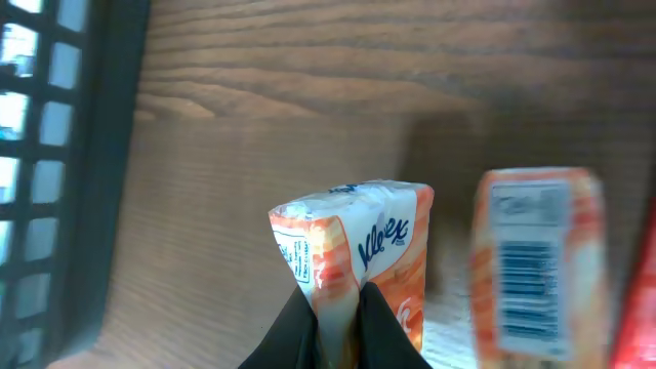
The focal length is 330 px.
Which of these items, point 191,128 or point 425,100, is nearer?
point 425,100

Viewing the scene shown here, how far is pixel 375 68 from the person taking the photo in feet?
0.537

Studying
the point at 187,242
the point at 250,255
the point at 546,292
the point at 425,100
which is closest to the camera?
the point at 546,292

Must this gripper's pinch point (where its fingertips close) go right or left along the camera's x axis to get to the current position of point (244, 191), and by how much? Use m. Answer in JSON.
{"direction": "left", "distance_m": 0.050}

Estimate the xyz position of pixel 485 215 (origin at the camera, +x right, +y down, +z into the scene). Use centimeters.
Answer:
(4.4, 0.9, 9.4)

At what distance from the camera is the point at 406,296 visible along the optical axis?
4.33 inches

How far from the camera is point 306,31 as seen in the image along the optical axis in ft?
0.603

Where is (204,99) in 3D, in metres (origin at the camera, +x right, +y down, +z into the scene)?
(-0.083, -0.056, 0.219)

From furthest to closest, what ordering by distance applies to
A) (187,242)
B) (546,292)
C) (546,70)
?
1. (187,242)
2. (546,70)
3. (546,292)

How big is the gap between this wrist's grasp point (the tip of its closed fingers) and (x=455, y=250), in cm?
7.2

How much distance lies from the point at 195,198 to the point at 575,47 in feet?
0.700

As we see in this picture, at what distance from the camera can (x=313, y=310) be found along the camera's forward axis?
0.077m

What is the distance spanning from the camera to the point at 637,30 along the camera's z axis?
0.386 ft

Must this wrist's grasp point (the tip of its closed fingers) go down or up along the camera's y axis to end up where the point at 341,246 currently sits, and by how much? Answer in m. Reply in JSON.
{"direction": "up", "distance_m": 0.019}

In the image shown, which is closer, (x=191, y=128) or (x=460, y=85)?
(x=460, y=85)

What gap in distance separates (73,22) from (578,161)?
0.277 metres

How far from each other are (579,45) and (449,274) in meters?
0.103

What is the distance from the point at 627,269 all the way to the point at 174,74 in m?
0.268

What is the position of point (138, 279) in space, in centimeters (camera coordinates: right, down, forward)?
(-14.0, 6.9, 24.0)

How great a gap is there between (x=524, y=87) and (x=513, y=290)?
8.6 centimetres

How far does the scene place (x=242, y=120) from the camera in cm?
20.2

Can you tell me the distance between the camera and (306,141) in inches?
7.08

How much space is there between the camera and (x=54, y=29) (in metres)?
0.193

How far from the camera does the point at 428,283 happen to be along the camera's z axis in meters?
0.146

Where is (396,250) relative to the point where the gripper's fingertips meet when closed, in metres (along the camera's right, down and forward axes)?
(0.020, -0.014, 0.004)

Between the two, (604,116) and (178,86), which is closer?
(604,116)

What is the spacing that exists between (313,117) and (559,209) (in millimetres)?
124
